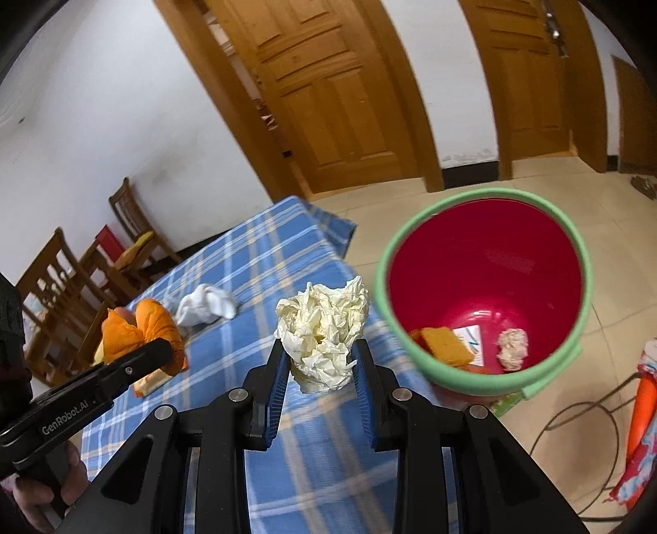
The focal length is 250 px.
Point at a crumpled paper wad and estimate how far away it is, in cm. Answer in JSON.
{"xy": [322, 333], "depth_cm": 11.2}
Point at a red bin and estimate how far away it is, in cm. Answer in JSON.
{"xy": [485, 266], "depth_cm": 34.2}
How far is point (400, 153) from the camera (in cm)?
131.8
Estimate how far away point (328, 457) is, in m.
0.140
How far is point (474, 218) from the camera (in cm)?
29.2
